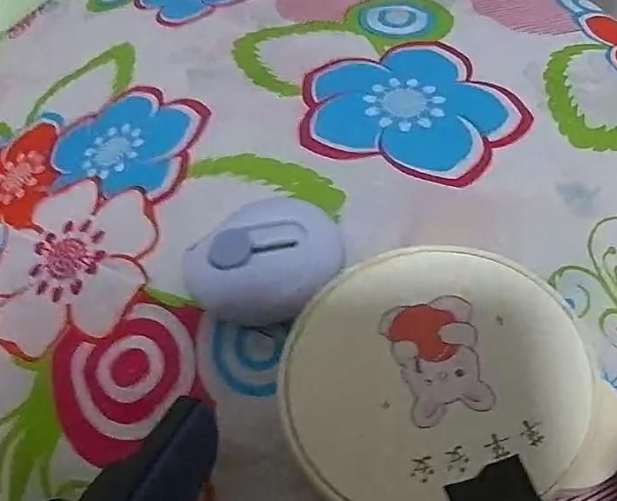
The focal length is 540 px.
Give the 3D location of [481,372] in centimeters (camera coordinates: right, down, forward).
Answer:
(3.8, 2.8, 11.6)

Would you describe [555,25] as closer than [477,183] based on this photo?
No

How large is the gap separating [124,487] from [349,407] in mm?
53

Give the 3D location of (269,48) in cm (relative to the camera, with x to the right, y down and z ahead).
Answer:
(-2.0, -8.9, 23.1)

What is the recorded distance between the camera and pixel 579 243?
0.141 meters

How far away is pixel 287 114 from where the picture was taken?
198mm

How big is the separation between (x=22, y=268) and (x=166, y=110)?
0.086 metres

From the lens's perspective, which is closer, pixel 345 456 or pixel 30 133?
pixel 345 456

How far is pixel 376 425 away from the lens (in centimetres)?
11.4

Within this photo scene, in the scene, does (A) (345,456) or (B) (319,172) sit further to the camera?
(B) (319,172)

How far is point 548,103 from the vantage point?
0.181 metres

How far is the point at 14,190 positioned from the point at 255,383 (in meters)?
0.144

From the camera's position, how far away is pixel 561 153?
16.5cm

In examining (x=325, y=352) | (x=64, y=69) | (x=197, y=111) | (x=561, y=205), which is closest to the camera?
(x=325, y=352)

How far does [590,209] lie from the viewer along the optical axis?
0.149 m

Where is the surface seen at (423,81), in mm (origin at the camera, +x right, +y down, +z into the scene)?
(43, -65, 199)

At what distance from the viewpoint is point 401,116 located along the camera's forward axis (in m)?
0.187

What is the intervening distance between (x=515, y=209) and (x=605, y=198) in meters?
0.030

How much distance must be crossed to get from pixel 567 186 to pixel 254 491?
0.127m

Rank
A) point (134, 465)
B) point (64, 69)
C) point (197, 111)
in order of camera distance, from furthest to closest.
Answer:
point (64, 69) → point (197, 111) → point (134, 465)

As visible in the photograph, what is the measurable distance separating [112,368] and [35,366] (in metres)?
0.029

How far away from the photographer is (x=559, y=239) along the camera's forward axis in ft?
0.471

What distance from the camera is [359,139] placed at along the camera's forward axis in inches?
7.17
